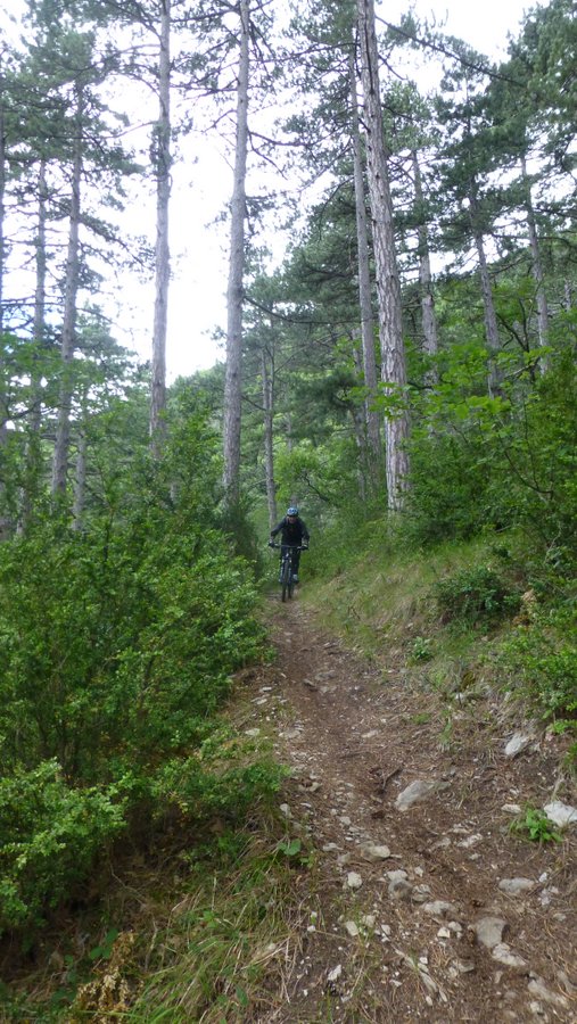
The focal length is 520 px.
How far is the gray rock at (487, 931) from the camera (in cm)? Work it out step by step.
Edges: (489, 916), (489, 950)
Actual size ≈ 13.3 cm
Size in the image = 950 − 916 = 34 px
Depth = focal length × actual size ÷ size in the image = 520 × 13.3 ÷ 34 = 203.4 cm
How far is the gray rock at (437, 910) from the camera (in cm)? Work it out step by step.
Edges: (423, 909), (456, 909)
Actual size ≈ 13.7 cm
Size in the image = 456 − 423 = 33 px
Depth = focal length × actual size ÷ size in the image = 520 × 13.7 ÷ 33 = 215.9 cm
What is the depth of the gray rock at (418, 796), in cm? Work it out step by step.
Edges: (394, 806), (437, 781)
Actual size ≈ 28.8 cm
Size in the image = √((437 − 394)² + (806 − 781)²) = 50 px
Depth = focal length × actual size ÷ size in the image = 520 × 28.8 ÷ 50 = 299.5 cm
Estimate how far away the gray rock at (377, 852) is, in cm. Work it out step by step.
Edges: (360, 852), (390, 852)
Actual size ≈ 14.7 cm
Size in the image = 390 − 360 = 30 px
Depth = focal length × actual size ÷ size in the image = 520 × 14.7 ÷ 30 = 254.8 cm
